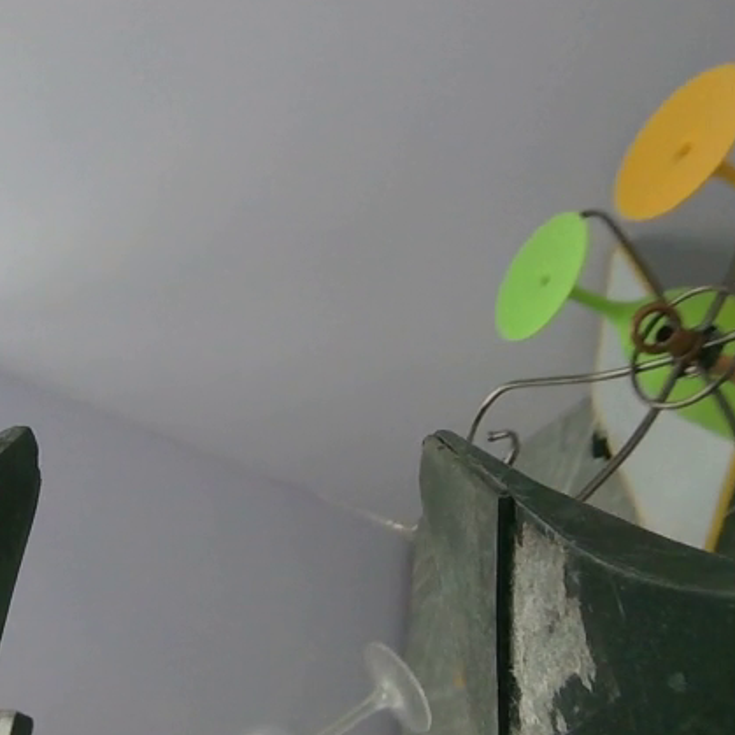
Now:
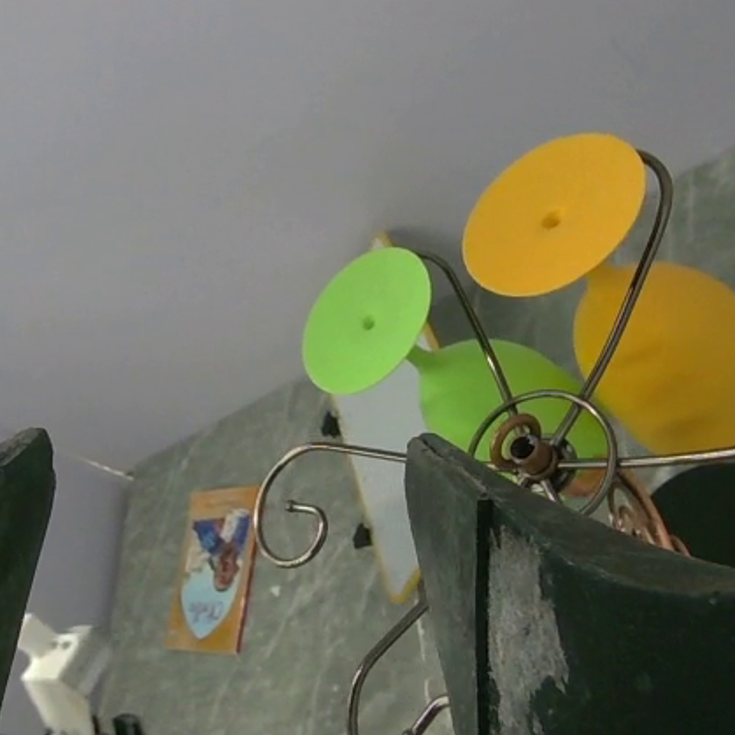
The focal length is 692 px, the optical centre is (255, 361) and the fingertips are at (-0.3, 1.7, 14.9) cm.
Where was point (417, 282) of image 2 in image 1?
[578, 235]
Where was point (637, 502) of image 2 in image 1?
out of view
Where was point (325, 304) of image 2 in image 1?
[512, 275]
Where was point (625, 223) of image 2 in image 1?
out of view
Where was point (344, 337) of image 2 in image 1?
[525, 296]
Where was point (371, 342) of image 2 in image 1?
[545, 294]
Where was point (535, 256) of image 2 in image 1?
[670, 183]
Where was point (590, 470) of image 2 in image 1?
out of view
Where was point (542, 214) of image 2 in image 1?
[677, 147]
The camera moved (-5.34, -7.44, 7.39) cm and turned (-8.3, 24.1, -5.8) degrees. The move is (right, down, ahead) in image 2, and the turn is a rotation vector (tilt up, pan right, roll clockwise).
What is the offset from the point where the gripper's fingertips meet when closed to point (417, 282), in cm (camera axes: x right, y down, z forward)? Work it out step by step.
In image 1: (578, 235)
Lens distortion: small
Without the rotation = (578, 235) rotated by (8.3, -24.1, 5.8) degrees = (286, 162)
Disparity in x = 286 - 417 = -131 px
Pixels from centre = 286 - 255 = 31 px
Depth = (focal length * move right - pixels from centre * move ahead) / disparity = (692 * (-5.34) - 31 * 7.39) / (-131) = (-3695.28 - 229.09) / (-131) = -3924.37 / (-131) = 30.0 cm
Right of the camera = (x - centre x) * depth / focal length = (417 - 255) * 30.0 / 692 = 7.0 cm
Down from the camera = (y - centre y) * depth / focal length = (282 - 361) * 30.0 / 692 = -3.4 cm
From the fingertips = (right, down, depth) - fingertips = (7.0, -3.4, 30.0) - (-0.3, 1.7, 14.9) = (7.3, -5.1, 15.1) cm
Between the fingers? no
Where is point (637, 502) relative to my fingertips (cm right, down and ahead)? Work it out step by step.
In image 1: out of view, so can't triangulate
Depth ~ 32.1 cm
Right of the camera ~ 17.9 cm
Down from the camera ~ 6.6 cm
From the fingertips = (right, down, depth) - fingertips = (17.9, 6.6, 32.1) - (-0.3, 1.7, 14.9) = (18.2, 4.9, 17.2) cm
Between the fingers? no
